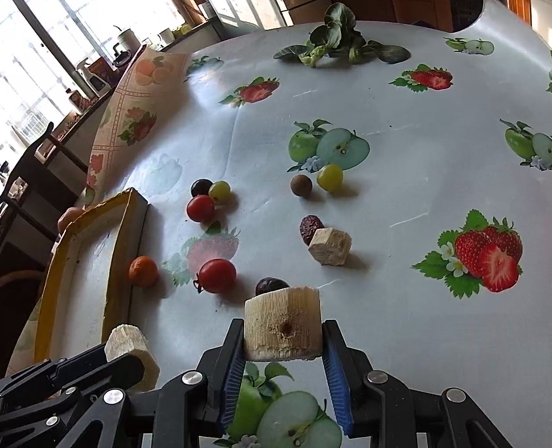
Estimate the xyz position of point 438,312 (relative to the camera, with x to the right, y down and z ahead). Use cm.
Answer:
(10.9, 5.6, 15.0)

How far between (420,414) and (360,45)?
465 mm

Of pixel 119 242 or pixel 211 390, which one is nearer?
pixel 211 390

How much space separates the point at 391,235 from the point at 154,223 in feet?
0.960

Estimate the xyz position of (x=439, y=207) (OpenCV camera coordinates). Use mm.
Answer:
(137, -18, 198)

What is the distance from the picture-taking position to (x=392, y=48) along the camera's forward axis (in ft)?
1.120

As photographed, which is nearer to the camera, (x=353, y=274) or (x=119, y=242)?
(x=353, y=274)

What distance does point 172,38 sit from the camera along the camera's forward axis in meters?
1.282

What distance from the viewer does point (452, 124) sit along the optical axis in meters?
0.241

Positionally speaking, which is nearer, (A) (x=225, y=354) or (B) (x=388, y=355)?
(A) (x=225, y=354)

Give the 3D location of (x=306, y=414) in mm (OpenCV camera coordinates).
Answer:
(19, 124, 143)

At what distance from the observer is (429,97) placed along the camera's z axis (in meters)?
0.273

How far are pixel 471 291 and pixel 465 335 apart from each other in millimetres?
32

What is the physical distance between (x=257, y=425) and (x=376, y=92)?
381 millimetres

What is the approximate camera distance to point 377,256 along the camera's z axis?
0.646 ft

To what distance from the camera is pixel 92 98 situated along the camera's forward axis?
1087 mm

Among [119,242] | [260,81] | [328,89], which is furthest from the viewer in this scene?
[260,81]

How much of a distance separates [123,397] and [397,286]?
0.177 m

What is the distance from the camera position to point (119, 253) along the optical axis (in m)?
0.279

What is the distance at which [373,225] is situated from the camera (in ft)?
0.709

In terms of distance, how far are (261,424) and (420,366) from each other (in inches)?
4.47

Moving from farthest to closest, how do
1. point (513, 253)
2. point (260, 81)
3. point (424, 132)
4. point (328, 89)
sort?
point (260, 81) > point (328, 89) > point (424, 132) > point (513, 253)

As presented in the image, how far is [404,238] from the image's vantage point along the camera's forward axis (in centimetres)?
19.6
